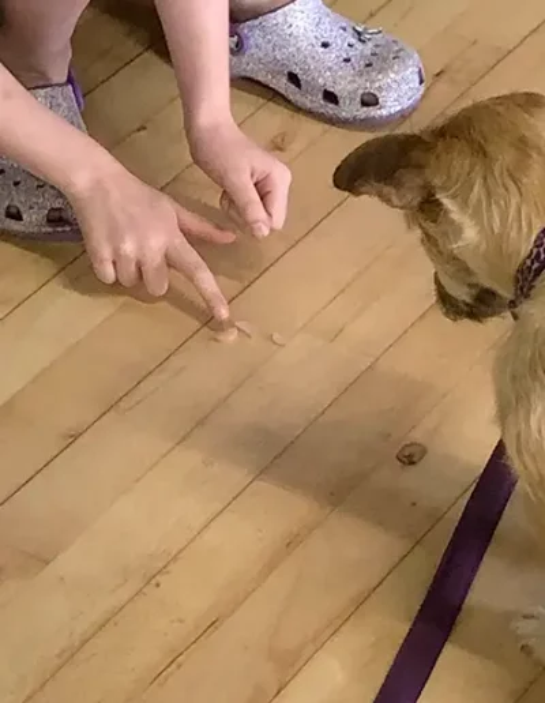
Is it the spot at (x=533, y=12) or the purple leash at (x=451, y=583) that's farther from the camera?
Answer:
spot at (x=533, y=12)
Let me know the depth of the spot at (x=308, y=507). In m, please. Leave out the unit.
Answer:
1.57
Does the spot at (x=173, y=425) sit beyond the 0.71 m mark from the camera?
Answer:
Yes
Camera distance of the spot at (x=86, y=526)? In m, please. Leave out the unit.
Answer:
1.57
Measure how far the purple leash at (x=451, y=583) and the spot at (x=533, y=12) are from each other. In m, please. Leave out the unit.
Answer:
0.67
